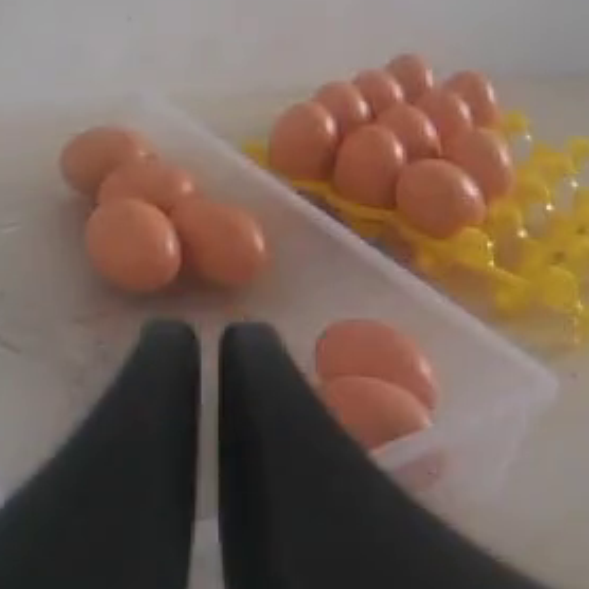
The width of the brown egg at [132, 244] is 0.053 metres.
